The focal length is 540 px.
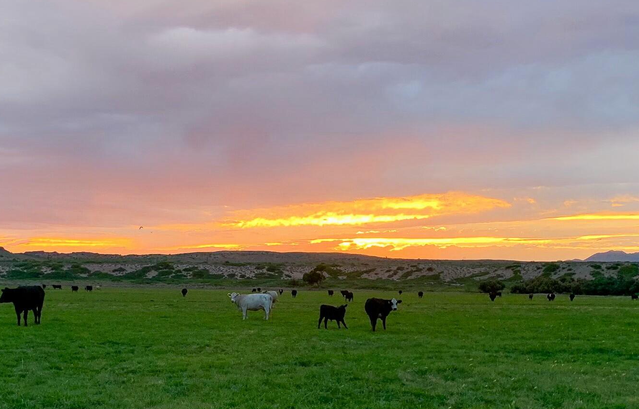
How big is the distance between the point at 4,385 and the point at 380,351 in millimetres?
11466

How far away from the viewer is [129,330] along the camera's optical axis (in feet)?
83.6

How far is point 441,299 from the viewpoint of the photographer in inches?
2376

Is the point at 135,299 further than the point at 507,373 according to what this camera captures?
Yes

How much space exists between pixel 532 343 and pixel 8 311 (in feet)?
102

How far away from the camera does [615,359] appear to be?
18.2 metres

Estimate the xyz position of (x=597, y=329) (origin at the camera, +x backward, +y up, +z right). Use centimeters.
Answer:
(-2702, -638, 1415)

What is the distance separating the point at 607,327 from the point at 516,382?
55.2 feet

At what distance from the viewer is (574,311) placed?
41.5 m

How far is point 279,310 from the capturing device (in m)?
40.0

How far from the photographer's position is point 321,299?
57646mm

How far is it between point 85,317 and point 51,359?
1519 cm

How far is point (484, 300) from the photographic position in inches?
2264

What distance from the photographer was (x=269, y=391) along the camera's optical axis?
518 inches

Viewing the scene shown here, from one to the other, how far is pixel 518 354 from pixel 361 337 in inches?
266

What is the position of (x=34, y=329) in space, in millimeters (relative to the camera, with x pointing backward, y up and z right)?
(-25128, -5696, -12884)

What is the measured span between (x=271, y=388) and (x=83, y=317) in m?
21.8

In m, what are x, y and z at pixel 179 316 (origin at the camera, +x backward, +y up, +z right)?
(-33.46, -6.85, -8.49)

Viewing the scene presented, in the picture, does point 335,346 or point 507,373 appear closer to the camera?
point 507,373

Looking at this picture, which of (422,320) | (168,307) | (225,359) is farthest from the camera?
(168,307)

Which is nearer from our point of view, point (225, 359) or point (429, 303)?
point (225, 359)

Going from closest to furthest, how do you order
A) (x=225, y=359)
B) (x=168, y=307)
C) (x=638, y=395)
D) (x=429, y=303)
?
(x=638, y=395) < (x=225, y=359) < (x=168, y=307) < (x=429, y=303)

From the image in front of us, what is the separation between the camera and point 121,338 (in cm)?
2234
